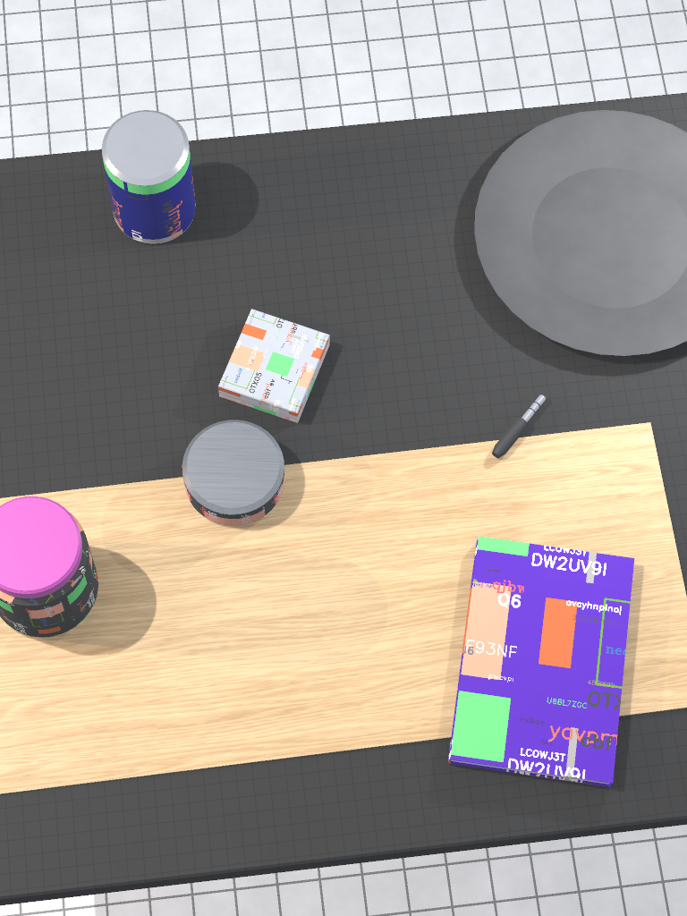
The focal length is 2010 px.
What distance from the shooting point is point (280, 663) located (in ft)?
5.384

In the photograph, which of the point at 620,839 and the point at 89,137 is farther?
the point at 89,137

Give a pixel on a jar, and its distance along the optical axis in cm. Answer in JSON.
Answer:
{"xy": [44, 568], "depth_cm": 155.6}

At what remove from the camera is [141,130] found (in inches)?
67.21

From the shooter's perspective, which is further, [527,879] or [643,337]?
[527,879]

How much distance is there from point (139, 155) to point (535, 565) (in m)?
0.479

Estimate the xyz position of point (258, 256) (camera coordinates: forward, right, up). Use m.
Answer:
(1.787, -0.076, 0.179)

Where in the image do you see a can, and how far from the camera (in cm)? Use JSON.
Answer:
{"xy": [149, 176], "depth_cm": 169.0}

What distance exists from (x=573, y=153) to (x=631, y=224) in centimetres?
8.6

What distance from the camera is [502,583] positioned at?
1.655 m

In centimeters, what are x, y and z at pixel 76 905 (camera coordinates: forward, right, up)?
(215.8, -28.7, -48.1)

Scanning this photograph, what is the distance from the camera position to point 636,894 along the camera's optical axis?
217.1cm

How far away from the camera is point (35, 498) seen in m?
1.578

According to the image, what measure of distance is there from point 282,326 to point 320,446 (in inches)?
4.35

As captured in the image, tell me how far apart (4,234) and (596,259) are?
52.7 centimetres

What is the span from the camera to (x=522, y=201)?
1.801 meters

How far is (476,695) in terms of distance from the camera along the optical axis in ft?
5.310

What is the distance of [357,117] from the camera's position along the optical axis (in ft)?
8.334

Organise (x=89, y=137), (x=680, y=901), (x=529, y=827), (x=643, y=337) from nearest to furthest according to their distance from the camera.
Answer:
(x=529, y=827) < (x=643, y=337) < (x=680, y=901) < (x=89, y=137)
